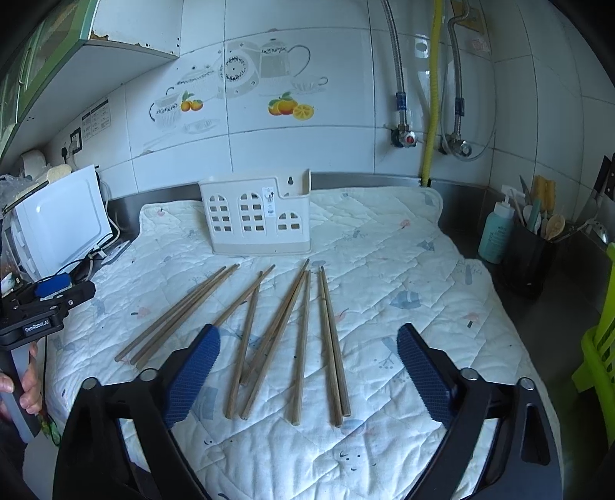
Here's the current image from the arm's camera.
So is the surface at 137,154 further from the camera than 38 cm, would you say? Yep.
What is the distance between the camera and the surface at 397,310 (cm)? 28.6 cm.
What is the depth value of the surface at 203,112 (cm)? 44.1 cm.
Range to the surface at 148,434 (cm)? 3.9 cm.
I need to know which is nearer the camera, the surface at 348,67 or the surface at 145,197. The surface at 348,67.
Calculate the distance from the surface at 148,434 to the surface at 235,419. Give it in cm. 16.8 cm.
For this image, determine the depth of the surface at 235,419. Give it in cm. 17.4 cm.
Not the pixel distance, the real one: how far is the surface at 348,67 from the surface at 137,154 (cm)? 59.2 cm.
